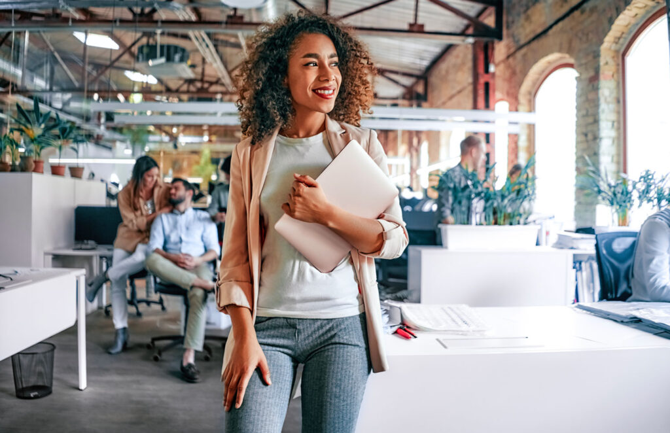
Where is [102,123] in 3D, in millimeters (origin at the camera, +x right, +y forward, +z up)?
(-4553, 9906, 1825)

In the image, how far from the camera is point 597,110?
5.79 m

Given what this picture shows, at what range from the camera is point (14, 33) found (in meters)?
8.82

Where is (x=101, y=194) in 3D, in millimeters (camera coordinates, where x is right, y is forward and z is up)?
(-2600, 5641, 244)

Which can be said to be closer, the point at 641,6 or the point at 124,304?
the point at 124,304

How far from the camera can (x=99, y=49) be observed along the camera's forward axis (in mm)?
10312

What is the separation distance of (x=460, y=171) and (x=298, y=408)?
170cm

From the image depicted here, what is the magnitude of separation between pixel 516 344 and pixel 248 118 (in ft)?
3.10

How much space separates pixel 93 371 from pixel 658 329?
3307 millimetres

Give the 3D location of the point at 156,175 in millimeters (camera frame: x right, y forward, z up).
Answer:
(-1486, 4203, 340)

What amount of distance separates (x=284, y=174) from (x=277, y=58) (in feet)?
0.93

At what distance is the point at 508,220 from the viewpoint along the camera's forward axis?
9.58 ft

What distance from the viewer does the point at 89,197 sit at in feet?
17.6

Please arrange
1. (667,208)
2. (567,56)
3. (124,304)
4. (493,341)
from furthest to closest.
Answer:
(567,56)
(124,304)
(667,208)
(493,341)

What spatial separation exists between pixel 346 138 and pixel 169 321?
4.30 m

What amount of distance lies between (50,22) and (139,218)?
490 cm

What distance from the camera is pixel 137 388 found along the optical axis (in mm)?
3125

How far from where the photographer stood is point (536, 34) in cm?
732

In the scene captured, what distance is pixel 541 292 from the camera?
2910mm

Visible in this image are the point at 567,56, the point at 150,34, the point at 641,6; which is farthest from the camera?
the point at 150,34

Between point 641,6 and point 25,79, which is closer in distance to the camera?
point 641,6

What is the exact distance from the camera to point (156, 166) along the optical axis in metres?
4.19

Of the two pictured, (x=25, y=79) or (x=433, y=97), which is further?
(x=433, y=97)
